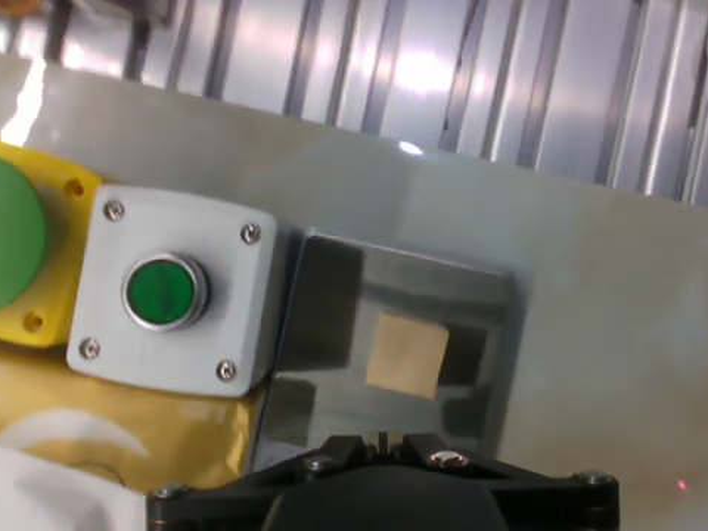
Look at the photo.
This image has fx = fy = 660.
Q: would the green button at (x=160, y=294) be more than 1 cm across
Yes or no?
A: Yes.
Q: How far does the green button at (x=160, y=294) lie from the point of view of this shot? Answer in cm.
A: 23.9 cm.
